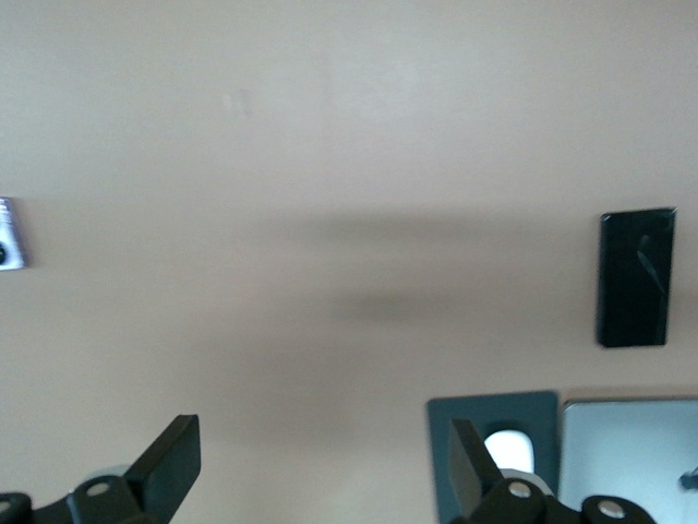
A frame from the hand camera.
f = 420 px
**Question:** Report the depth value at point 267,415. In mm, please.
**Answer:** Roughly 552mm.

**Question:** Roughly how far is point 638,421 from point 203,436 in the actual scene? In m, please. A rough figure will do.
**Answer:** I'd say 0.55m.

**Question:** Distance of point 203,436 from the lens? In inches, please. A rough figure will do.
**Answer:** It's roughly 22in from the lens.

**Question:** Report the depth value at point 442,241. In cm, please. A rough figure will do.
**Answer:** I'd estimate 47cm.

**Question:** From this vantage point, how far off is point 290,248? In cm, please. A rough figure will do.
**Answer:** Close to 49cm.

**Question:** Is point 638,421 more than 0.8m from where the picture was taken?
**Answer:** No

